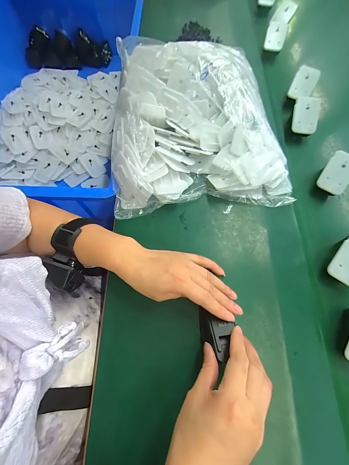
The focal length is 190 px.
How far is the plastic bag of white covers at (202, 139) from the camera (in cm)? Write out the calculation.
Edge pixels: (111, 157), (286, 158)
Real size ≈ 29.8 cm
Size in the image = √((286 − 111)² + (158 − 157)²) = 175 px
Distance = focal length × real size / size in the image = 190 × 29.8 / 175 = 32.4 cm
